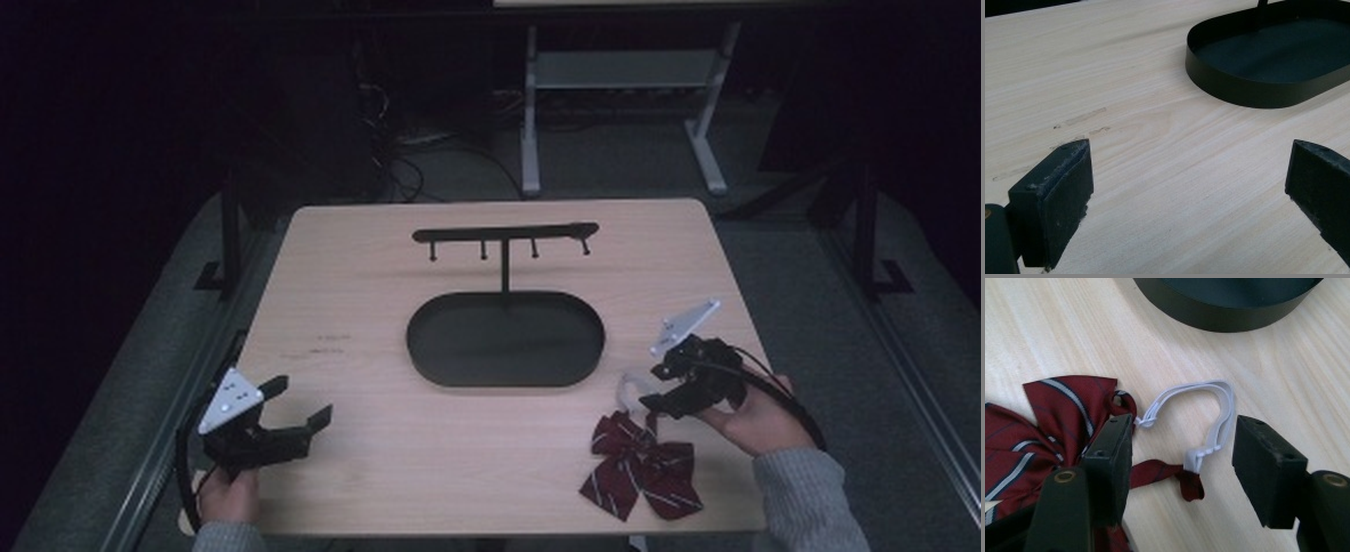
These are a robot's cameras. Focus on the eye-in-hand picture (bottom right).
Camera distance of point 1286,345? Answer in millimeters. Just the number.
182
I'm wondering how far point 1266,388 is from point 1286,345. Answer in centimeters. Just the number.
3.7
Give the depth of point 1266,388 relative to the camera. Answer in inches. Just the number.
6.9
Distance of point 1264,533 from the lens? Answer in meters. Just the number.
0.157
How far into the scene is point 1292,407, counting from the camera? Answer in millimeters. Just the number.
174
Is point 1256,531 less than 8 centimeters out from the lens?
no
